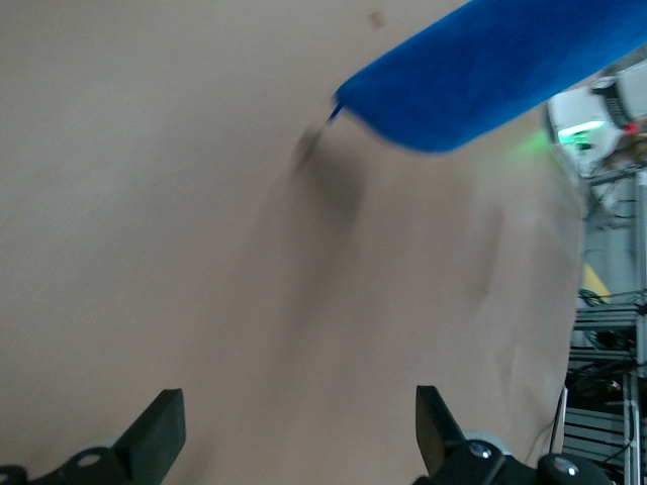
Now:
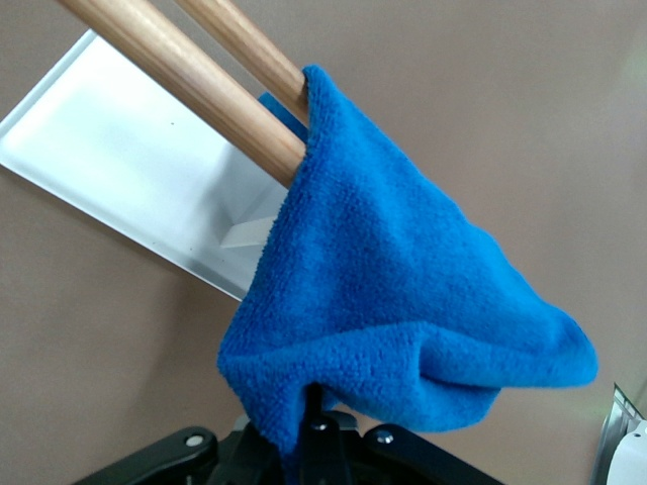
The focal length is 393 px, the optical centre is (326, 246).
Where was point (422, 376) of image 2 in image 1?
moved
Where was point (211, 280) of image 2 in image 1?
out of view
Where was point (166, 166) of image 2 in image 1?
out of view
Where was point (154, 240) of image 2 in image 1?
out of view
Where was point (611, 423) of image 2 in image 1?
out of view
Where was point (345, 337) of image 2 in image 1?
moved
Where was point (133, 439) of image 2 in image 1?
out of view
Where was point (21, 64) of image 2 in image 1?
out of view
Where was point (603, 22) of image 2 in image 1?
[413, 181]
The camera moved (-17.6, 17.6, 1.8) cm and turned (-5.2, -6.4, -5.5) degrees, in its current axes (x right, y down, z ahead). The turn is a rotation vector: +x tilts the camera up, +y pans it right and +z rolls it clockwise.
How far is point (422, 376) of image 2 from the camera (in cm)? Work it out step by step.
In image 1: it moved, so can't triangulate
Depth by eye ≈ 12.0 cm
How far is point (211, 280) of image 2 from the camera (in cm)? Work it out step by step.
In image 1: out of view, so can't triangulate
Depth by eye ≈ 23.8 cm
